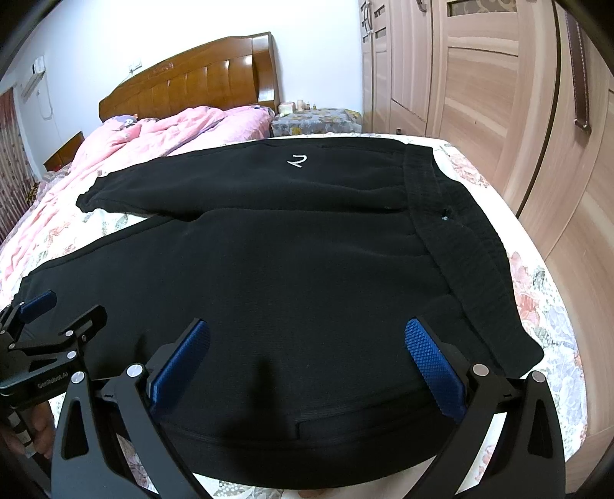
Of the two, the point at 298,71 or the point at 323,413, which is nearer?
the point at 323,413

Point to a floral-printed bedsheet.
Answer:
(537, 292)

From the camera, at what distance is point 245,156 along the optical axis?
1.161 feet

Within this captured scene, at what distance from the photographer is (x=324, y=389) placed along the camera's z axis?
0.422ft

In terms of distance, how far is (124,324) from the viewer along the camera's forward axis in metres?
0.17

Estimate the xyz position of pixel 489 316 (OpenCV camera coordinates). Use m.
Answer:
(0.131, 0.045, 0.131)

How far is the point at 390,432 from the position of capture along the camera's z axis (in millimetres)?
105

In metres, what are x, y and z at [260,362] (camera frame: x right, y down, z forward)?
(-0.033, 0.072, 0.144)

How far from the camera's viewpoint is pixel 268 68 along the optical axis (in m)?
1.20

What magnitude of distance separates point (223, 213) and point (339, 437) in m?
0.23

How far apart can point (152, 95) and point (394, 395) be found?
213.9cm

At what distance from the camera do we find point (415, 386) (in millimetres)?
121

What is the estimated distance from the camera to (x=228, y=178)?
29.7 centimetres

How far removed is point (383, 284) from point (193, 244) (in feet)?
0.61

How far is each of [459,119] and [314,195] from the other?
1.254 feet

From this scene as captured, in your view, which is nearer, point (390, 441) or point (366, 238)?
point (390, 441)

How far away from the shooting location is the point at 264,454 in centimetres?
10.1

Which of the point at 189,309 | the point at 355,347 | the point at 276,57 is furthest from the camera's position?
the point at 276,57
